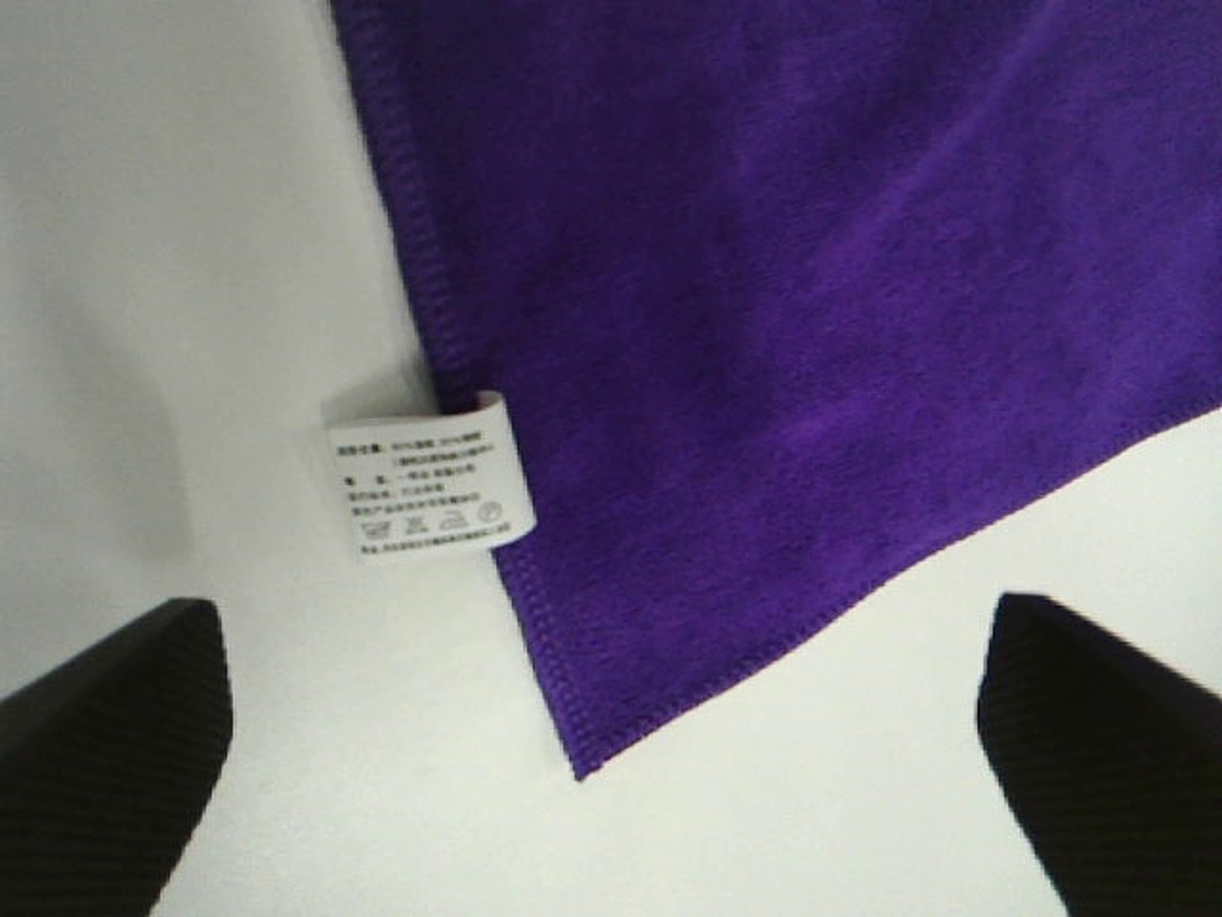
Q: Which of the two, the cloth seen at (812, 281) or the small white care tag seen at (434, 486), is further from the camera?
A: The cloth
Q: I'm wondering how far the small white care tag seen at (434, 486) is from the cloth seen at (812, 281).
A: 8.3 centimeters
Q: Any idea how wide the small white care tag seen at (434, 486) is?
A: 2.9 centimeters
